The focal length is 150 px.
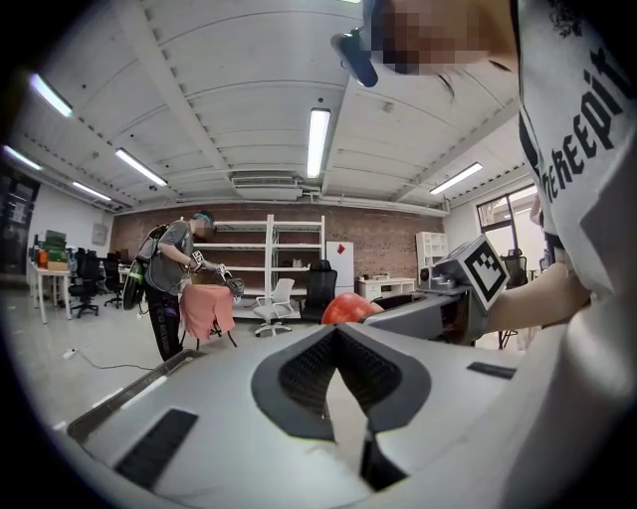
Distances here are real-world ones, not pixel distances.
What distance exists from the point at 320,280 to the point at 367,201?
2.155 metres

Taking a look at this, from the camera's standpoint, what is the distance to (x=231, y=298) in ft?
4.724

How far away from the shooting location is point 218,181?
2584 millimetres

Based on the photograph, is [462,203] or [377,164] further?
[462,203]

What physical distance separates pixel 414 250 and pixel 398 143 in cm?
258.2

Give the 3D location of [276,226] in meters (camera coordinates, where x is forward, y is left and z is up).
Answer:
(2.665, 0.964, 0.537)

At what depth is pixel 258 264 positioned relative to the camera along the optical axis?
289.8cm

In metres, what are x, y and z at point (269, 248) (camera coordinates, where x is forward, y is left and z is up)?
(2.428, 0.994, 0.122)

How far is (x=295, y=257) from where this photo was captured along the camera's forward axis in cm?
297.9

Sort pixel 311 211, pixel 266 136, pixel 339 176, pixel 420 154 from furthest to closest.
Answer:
pixel 311 211
pixel 339 176
pixel 420 154
pixel 266 136

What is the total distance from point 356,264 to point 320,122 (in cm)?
266.9

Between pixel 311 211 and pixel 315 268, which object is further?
pixel 311 211

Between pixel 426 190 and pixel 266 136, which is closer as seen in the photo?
pixel 266 136

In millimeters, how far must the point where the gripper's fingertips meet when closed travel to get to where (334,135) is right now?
2253

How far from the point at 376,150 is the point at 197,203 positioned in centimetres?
398.4

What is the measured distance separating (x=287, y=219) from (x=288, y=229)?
1.234 ft

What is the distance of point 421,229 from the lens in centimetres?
367.4

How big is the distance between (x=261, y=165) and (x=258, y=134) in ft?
2.284

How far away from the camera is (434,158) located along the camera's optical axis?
2.036 metres

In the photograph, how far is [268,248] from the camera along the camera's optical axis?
2425 mm

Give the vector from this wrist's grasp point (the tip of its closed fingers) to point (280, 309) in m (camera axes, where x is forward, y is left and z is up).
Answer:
(1.845, 0.673, -0.695)

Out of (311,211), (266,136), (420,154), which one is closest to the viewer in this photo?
(266,136)

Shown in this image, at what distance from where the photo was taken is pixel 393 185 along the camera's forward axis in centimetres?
305.2

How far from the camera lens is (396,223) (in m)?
3.567

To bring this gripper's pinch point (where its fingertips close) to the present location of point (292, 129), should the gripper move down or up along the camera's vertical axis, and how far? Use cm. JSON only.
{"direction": "up", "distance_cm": 171.3}

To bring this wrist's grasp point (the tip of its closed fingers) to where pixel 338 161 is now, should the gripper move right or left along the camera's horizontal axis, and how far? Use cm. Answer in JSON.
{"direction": "right", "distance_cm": 16.6}

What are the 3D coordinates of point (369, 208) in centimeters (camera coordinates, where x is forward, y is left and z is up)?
(345.6, -97.7, 112.6)
